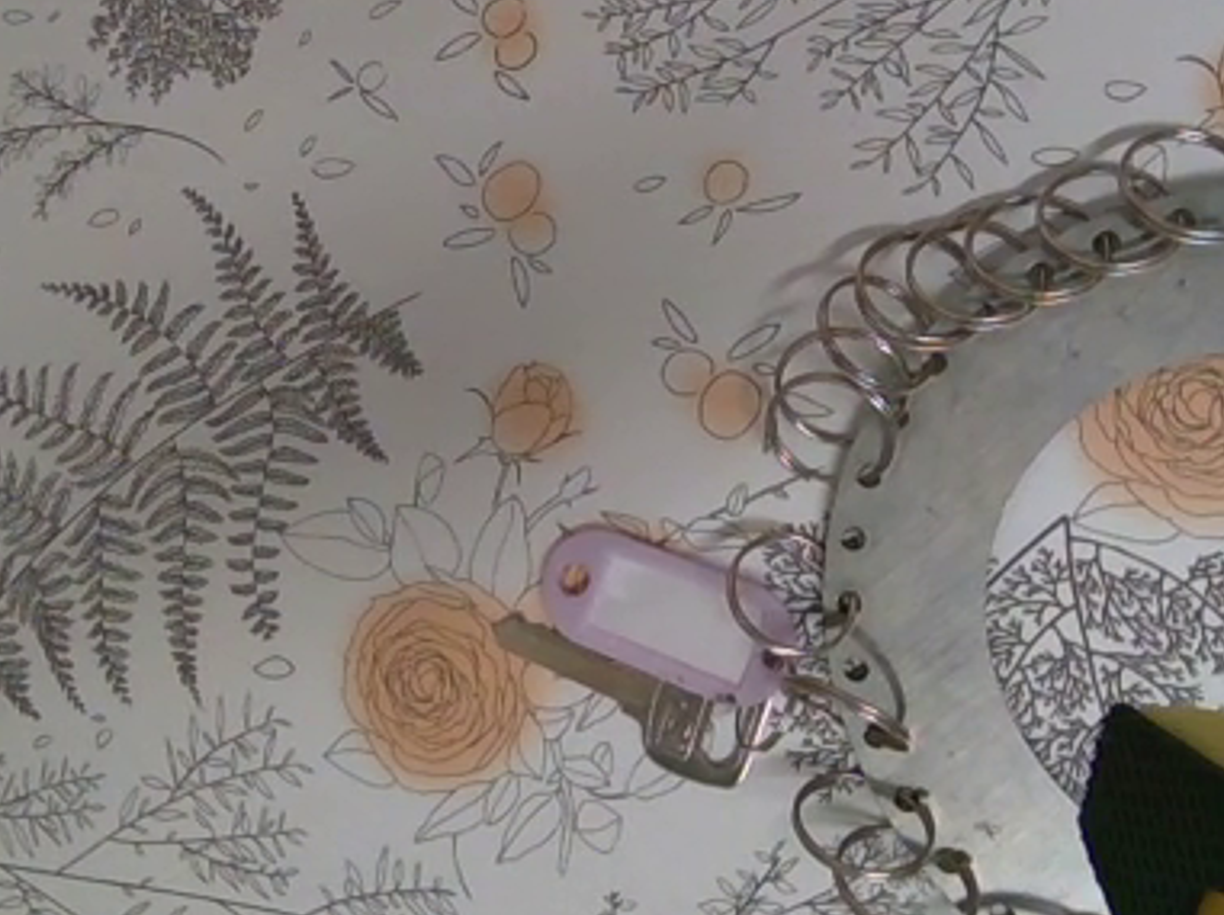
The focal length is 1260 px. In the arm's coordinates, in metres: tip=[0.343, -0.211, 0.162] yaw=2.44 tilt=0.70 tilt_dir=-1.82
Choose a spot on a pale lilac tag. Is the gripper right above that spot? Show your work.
Pale lilac tag: at (673, 621)
Going straight down, the gripper lands at: (749, 627)
Gap right in the image ≈ -0.014 m
Gap up in the image ≈ 0.001 m
Image right, in the arm's axes = (cos(yaw), sin(yaw)) = (cos(2.44), sin(2.44)) = (-0.764, 0.645)
Image up, in the arm's axes = (-sin(yaw), cos(yaw)) = (-0.645, -0.764)
Move = gap right × image right + gap up × image up = -0.014 × (-0.764, 0.645) + 0.001 × (-0.645, -0.764) = (0.010, -0.010) m
New position = tip + move = (0.343, -0.211) + (0.010, -0.010) = (0.353, -0.221) m
Length of the move = √(0.010² + (-0.010)²) = 0.014 m
Lined up (within 0.02 m)? 0.014 < 0.02, so yes
